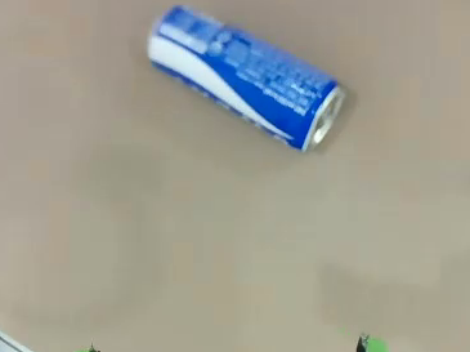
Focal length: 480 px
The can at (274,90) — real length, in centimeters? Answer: 14.1 cm
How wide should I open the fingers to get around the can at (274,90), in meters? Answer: 0.051 m
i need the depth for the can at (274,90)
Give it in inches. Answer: 11.3 in
